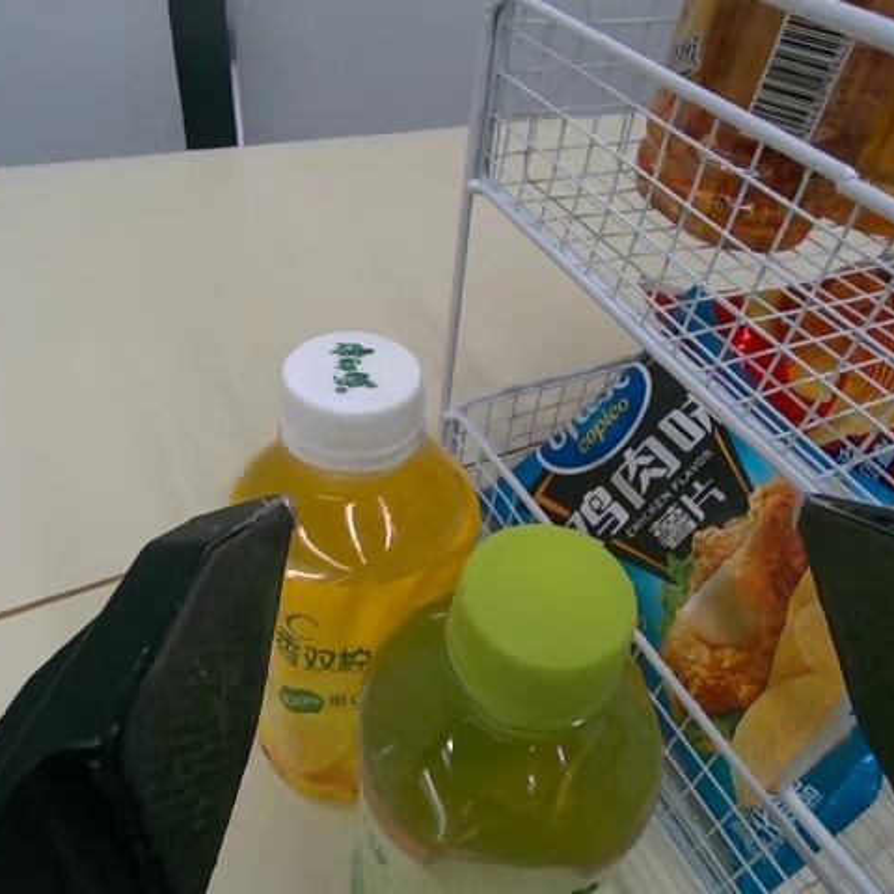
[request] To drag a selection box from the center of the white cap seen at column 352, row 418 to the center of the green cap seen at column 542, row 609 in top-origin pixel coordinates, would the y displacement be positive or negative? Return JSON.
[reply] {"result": "positive"}
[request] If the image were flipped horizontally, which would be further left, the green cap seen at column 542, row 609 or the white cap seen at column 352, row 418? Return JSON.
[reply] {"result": "the green cap"}
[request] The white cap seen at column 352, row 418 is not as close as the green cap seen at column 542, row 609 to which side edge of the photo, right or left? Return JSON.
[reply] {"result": "right"}
